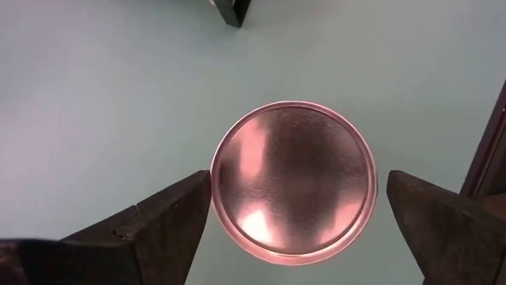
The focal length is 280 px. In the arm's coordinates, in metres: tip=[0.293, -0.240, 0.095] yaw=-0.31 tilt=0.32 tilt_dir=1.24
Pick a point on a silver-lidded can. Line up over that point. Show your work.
Silver-lidded can: pixel (293, 177)
Spot straight below the gripper: (301, 182)
Error right in the image ≈ -0.003 m
Error up in the image ≈ 0.003 m
Image right, in the arm's axes = (cos(yaw), sin(yaw)) = (cos(-0.31), sin(-0.31)) = (0.952, -0.305)
Image up, in the arm's axes = (-sin(yaw), cos(yaw)) = (0.305, 0.952)
Move = error right × image right + error up × image up = -0.003 × (0.952, -0.305) + 0.003 × (0.305, 0.952) = (-0.002, 0.004) m
Goal = tip + move = (0.293, -0.240) + (-0.002, 0.004) = (0.291, -0.236) m
Length of the move = √((-0.002)² + 0.004²) = 0.004 m
Lined up before the move (within 0.02 m)? 0.004 < 0.02, so yes
